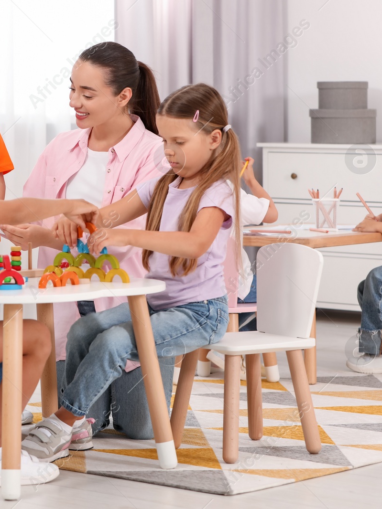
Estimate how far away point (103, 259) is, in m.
4.256
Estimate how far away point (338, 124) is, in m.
9.107
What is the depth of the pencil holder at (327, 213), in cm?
657.8
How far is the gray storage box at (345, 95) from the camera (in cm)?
918.0
